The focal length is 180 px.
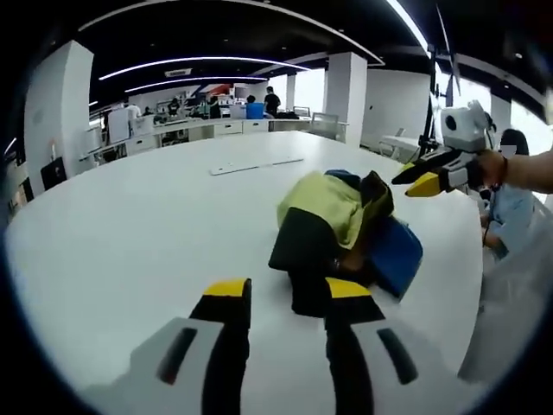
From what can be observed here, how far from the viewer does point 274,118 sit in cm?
263.6

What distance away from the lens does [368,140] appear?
462.1cm

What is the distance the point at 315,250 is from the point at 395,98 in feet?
17.283

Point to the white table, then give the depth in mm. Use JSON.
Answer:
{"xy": [130, 225], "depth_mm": 230}

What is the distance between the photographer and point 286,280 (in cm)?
17.8

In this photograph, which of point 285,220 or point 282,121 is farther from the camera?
point 282,121

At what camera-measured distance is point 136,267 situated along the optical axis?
161 mm

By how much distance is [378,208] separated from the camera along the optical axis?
0.605 feet

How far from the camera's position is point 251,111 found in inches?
95.09

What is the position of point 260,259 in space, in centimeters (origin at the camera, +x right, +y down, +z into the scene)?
(-2.8, 6.4, 20.2)

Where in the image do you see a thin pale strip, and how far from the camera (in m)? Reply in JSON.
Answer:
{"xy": [255, 164], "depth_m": 0.500}

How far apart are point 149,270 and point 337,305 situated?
0.209m

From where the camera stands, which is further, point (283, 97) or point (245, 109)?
point (283, 97)

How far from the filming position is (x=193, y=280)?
0.165 metres

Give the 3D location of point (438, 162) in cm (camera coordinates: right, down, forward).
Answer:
(22.6, -6.1, 19.2)

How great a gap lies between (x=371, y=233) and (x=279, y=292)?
0.377 ft

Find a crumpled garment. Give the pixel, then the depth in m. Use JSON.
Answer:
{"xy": [333, 220], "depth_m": 0.163}

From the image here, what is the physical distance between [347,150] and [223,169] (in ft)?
1.896

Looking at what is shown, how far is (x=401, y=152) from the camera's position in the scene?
6.665ft

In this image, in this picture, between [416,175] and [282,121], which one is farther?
[282,121]
